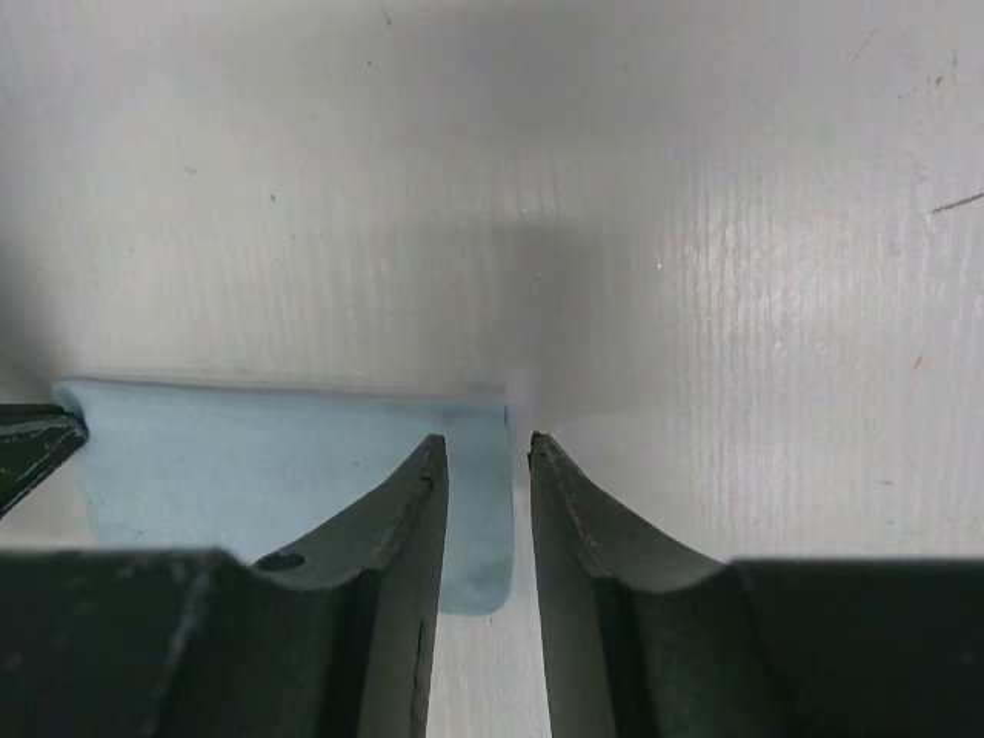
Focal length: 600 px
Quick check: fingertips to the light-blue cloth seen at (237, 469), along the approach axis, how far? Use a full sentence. Along the tool axis, the light-blue cloth seen at (237, 469) sits beyond the tool tip by 1.4 cm.
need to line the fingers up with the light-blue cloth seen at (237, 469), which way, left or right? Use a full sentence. To reach the light-blue cloth seen at (237, 469), the hand has to go left.
